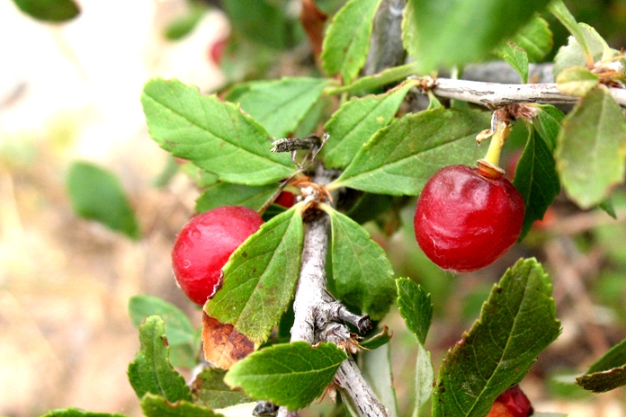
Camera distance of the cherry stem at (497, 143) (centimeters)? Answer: 11.3 centimeters
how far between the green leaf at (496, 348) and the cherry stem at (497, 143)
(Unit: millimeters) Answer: 23 millimeters
